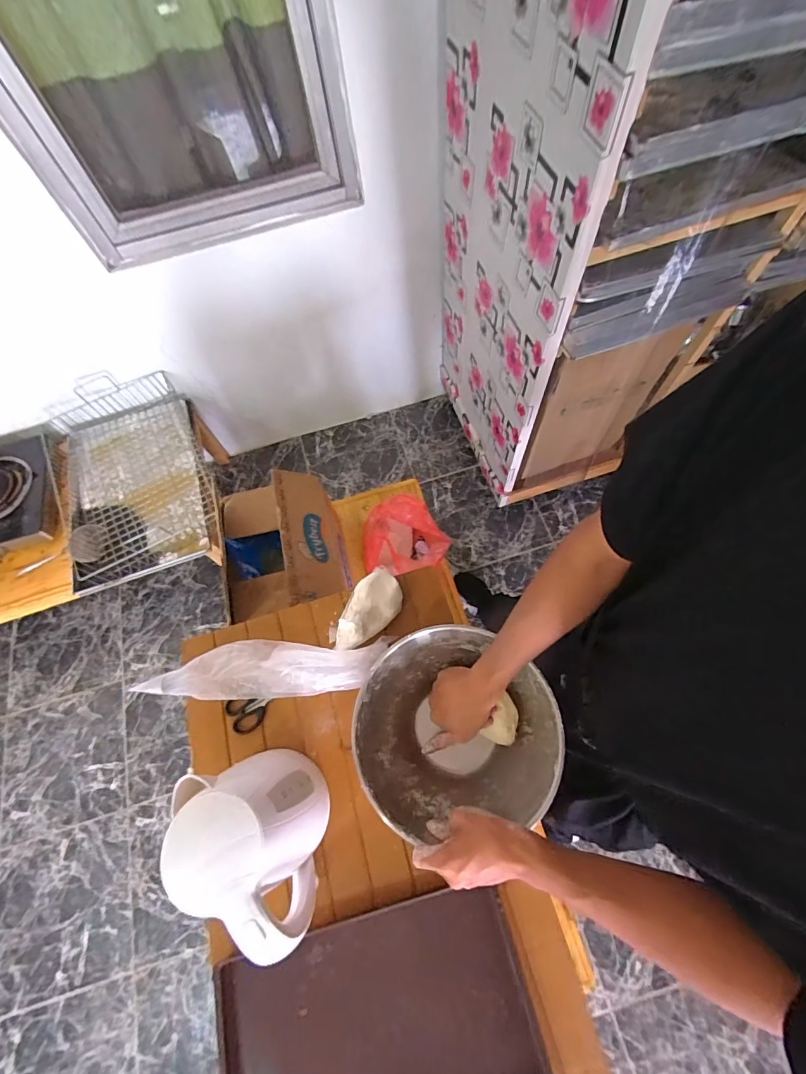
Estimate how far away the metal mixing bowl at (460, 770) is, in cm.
59.3
